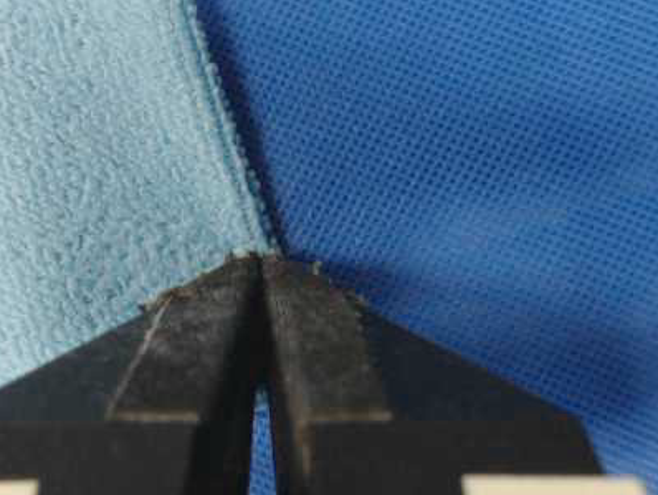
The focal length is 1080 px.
direct distance point (600, 254)–point (367, 212) (inches) = 1.3
point (597, 308) depth (from camera) (inches) = 6.0
point (508, 68) depth (inches) = 6.0
